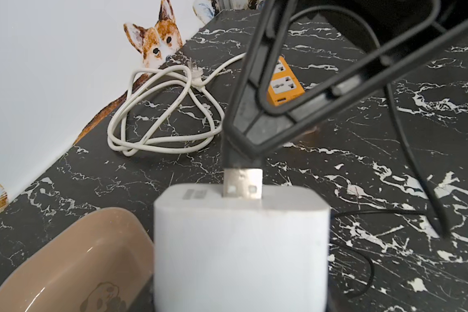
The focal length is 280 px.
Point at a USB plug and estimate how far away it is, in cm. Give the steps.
Location: (242, 185)
Edges: (223, 182), (262, 184)
Span in pixels = √((262 - 223)² + (184 - 182)²) = 39 px
Actual span ≈ 1.1 cm
Depth = focal length · actual span / span in pixels = 280 · 1.1 / 39 = 7.9 cm
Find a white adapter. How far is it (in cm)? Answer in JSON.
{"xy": [240, 242], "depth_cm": 7.0}
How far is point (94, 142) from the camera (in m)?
0.477
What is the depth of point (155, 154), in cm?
42.5
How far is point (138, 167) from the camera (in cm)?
41.3
